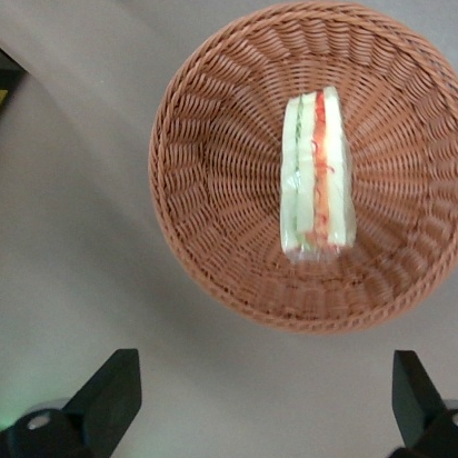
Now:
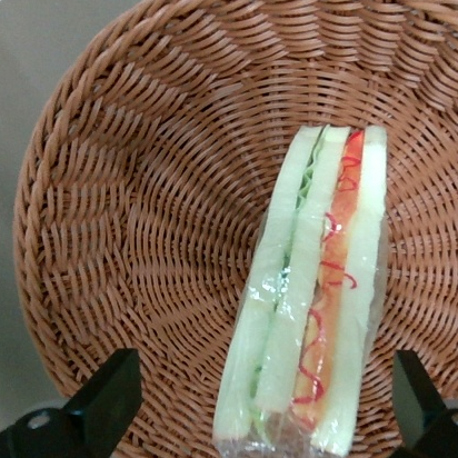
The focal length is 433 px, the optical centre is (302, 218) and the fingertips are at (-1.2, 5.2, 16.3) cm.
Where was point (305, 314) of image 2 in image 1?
[312, 190]
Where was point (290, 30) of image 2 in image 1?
[266, 48]
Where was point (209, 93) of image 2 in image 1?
[233, 97]
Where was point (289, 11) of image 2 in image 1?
[263, 39]
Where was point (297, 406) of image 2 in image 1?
[316, 228]
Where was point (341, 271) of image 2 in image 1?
[325, 166]
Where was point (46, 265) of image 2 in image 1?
[174, 219]
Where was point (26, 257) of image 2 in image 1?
[163, 215]
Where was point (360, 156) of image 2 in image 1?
[323, 105]
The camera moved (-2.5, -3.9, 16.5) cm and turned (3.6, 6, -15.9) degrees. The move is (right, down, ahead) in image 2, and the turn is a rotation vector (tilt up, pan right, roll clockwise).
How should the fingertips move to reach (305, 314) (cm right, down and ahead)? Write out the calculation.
Same point in image 1: (312, 190)
Lens distortion: small
With the camera's turn undone = (312, 190) rotated by (-3.6, -6, 15.9) degrees = (271, 214)
Disparity in y = 214 - 314 = -100 px
Pixels from centre = 214 - 218 = -4 px
Depth = (focal length × move down - pixels from centre × move ahead) / disparity = (433 × (-3.9) - (-4) × 16.5) / (-100) = (-1688.7 - (-66)) / (-100) = -1622.7 / (-100) = 16.2 cm
Right of the camera = (x - centre x) × depth / focal length = (305 - 302) × 16.2 / 433 = 0.1 cm
Down from the camera = (y - centre y) × depth / focal length = (314 - 218) × 16.2 / 433 = 3.6 cm
Offset = (right, down, depth) - fingertips = (0.1, 3.6, 16.2) - (-1.2, 5.2, 16.3) = (1.3, -1.6, -0.1) cm
Between the fingers? maybe
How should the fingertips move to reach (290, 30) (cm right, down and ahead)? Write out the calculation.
Same point in image 1: (266, 48)
Lens distortion: small
With the camera's turn undone = (266, 48) rotated by (-3.6, -6, 15.9) degrees = (266, 68)
Disparity in y = 68 - 30 = 38 px
Pixels from centre = 68 - 218 = -150 px
Depth = (focal length × move down - pixels from centre × move ahead) / disparity = (433 × (-3.9) - (-150) × 16.5) / 38 = (-1688.7 - (-2475)) / 38 = 786.3 / 38 = 20.7 cm
Right of the camera = (x - centre x) × depth / focal length = (290 - 302) × 20.7 / 433 = -0.6 cm
Down from the camera = (y - centre y) × depth / focal length = (30 - 218) × 20.7 / 433 = -9.0 cm
Offset = (right, down, depth) - fingertips = (-0.6, -9.0, 20.7) - (-1.2, 5.2, 16.3) = (0.6, -14.2, 4.4) cm
Between the fingers? no
